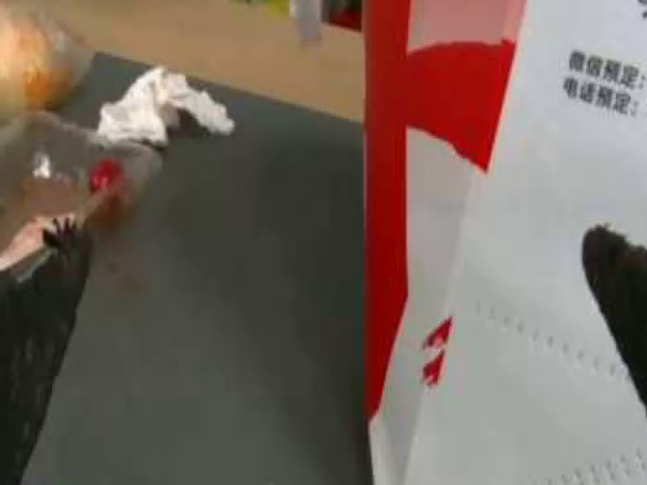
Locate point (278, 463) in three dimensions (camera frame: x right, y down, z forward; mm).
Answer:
(-21, 78, 282)

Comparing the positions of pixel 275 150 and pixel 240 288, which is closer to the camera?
pixel 240 288

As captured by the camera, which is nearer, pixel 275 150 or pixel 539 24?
pixel 539 24

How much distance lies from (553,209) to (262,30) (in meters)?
0.606

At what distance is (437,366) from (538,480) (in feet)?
0.152

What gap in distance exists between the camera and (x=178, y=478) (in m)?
0.266

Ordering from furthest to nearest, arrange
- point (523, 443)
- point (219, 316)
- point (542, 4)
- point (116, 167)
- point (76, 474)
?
point (116, 167) → point (219, 316) → point (76, 474) → point (523, 443) → point (542, 4)

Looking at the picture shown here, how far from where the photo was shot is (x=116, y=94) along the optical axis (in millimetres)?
539

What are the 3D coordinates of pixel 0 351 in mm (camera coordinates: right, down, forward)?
(-51, 13, 92)

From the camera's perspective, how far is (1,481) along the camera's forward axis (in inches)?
3.59

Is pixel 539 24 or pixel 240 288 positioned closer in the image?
pixel 539 24

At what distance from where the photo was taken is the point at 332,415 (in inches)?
12.16

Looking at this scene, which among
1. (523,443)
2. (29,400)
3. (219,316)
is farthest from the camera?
(219,316)

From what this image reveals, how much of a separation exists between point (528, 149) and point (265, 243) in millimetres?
241

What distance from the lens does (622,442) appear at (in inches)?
8.07

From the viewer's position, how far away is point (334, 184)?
48.8 centimetres

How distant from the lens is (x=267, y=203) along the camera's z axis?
451mm

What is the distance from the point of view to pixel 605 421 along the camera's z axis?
205 millimetres

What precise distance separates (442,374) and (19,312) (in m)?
0.159

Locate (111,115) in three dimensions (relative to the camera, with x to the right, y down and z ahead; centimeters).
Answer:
(-17.3, -7.8, 48.1)

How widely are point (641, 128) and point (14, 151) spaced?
1.202 feet

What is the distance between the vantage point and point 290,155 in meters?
0.511

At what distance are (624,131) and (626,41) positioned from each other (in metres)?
0.020
